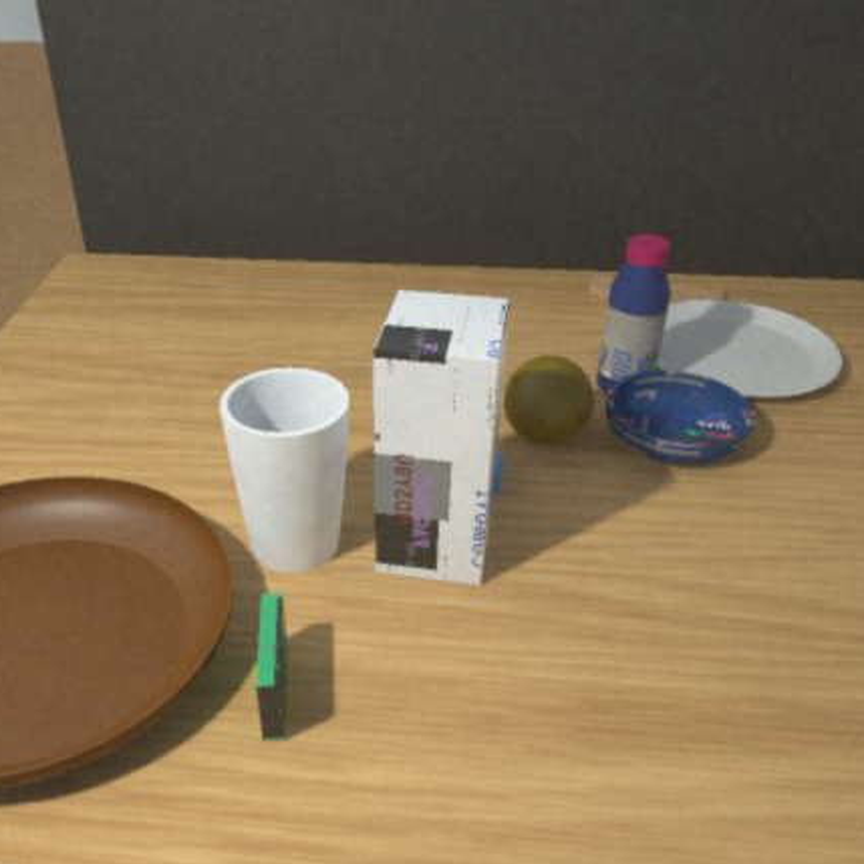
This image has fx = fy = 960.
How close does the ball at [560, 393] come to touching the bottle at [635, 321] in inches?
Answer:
2.2
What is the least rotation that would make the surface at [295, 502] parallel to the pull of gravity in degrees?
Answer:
5
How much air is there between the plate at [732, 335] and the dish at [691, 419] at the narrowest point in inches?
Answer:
0.3
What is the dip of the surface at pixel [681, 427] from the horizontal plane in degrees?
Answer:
0
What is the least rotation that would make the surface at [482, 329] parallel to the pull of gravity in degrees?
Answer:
90
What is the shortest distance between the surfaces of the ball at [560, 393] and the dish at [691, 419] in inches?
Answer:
0.5
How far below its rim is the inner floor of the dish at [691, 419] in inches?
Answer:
0.9
